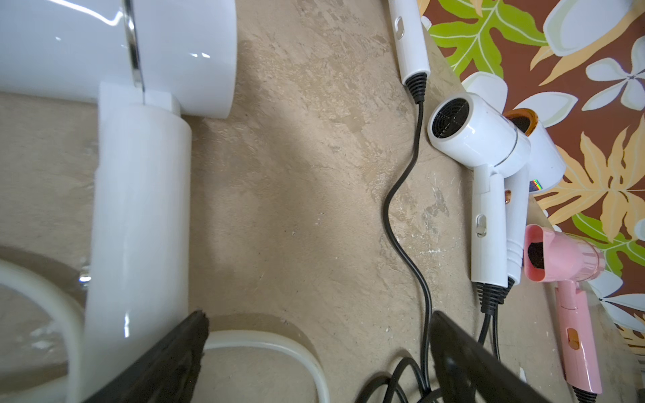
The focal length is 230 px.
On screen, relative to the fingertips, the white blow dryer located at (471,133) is higher.
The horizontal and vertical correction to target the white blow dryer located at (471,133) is 16 centimeters right and 4 centimeters up.
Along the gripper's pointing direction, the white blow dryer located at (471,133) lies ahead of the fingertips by 19 centimeters.
